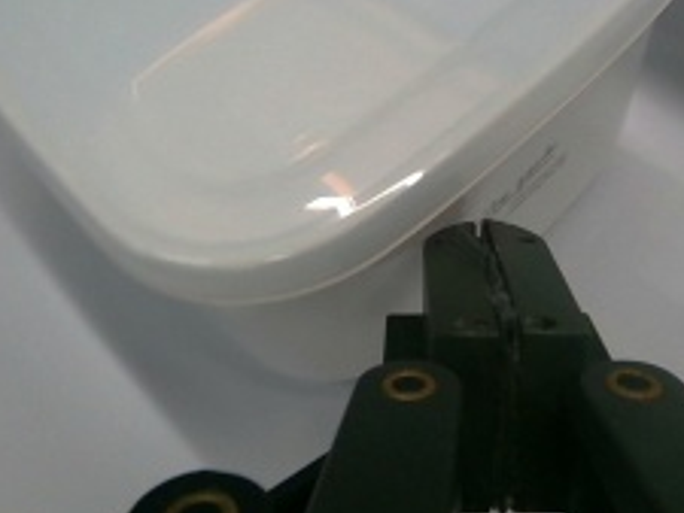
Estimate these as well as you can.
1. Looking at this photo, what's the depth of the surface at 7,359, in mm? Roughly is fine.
The camera is 164 millimetres from the surface at 7,359.
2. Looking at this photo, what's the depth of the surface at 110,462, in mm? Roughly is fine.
The surface at 110,462 sits about 146 millimetres away.
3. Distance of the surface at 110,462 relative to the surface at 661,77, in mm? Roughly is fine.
Around 158 millimetres.
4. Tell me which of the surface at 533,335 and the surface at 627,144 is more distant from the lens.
The surface at 627,144 is more distant.
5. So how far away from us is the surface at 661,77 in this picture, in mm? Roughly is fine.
I'd say 158 millimetres.
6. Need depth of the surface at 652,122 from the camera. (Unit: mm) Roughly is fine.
Close to 153 millimetres.
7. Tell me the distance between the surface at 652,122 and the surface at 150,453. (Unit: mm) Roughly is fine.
Around 138 millimetres.
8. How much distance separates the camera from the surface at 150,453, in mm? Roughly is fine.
145 millimetres, roughly.
